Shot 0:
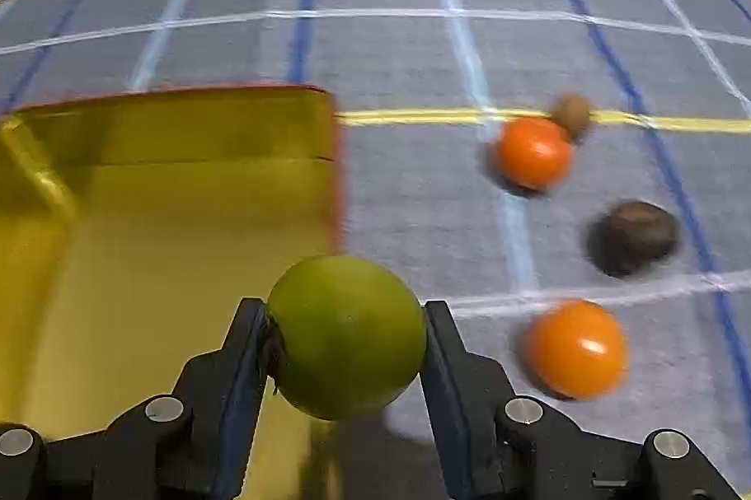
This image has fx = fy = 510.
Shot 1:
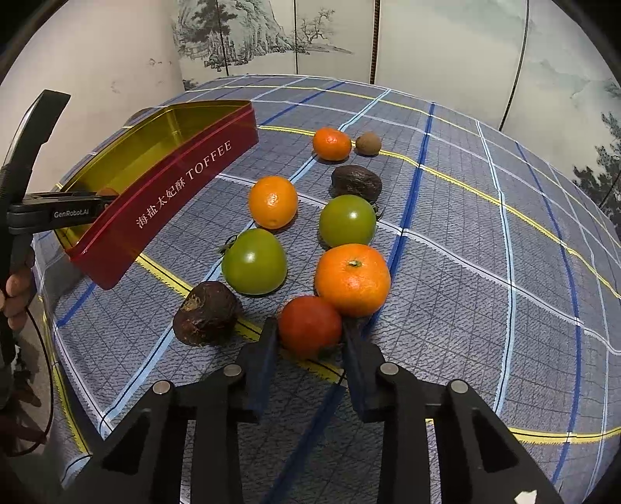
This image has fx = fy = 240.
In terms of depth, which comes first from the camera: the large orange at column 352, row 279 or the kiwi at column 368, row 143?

Depth-wise, of the large orange at column 352, row 279 and the kiwi at column 368, row 143, the nearer is the large orange.

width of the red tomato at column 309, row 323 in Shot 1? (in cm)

Measured across, the red tomato at column 309, row 323 in Shot 1 comes to 2.9 cm.

